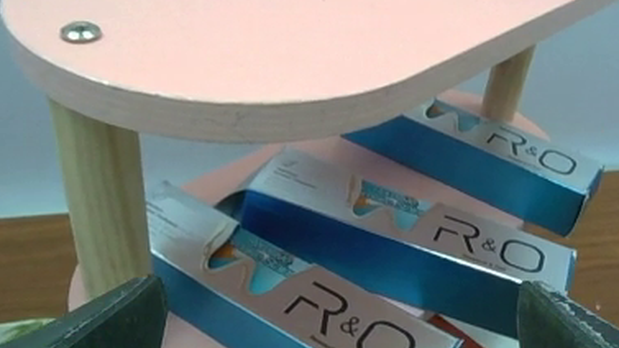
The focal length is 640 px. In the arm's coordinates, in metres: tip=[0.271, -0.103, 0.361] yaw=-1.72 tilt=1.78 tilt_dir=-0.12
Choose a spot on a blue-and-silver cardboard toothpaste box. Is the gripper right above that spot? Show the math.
Blue-and-silver cardboard toothpaste box: pixel (340, 345)
Spot straight below the gripper: (339, 296)
Error right in the picture ≈ 0.009 m
Error up in the picture ≈ 0.086 m, ignoring height (the point only appears below the landing spot because of the viewpoint)
Picture right, in the arm's axes = (cos(yaw), sin(yaw)) = (cos(-1.72), sin(-1.72)) = (-0.149, -0.989)
Picture up, in the arm's axes = (-sin(yaw), cos(yaw)) = (0.989, -0.149)
Move = error right · picture right + error up · picture up = 0.009 · (-0.149, -0.989) + 0.086 · (0.989, -0.149) = (0.084, -0.022) m
New position = tip + move = (0.271, -0.103) + (0.084, -0.022) = (0.355, -0.125) m
Length of the move = √(0.084² + (-0.022)²) = 0.087 m
Lined up (within 0.02 m)? 0.087 ≥ 0.02, so no
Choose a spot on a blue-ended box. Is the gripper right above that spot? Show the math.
Blue-ended box: pixel (453, 263)
Spot straight below the gripper: (339, 296)
Error right in the picture ≈ 0.067 m
Error up in the picture ≈ 0.147 m
Picture right, in the arm's axes = (cos(yaw), sin(yaw)) = (cos(-1.72), sin(-1.72)) = (-0.149, -0.989)
Picture up, in the arm's axes = (-sin(yaw), cos(yaw)) = (0.989, -0.149)
Move = error right · picture right + error up · picture up = 0.067 · (-0.149, -0.989) + 0.147 · (0.989, -0.149) = (0.135, -0.088) m
New position = tip + move = (0.271, -0.103) + (0.135, -0.088) = (0.406, -0.191) m
Length of the move = √(0.135² + (-0.088)²) = 0.161 m
Lined up (within 0.02 m)? 0.161 ≥ 0.02, so no
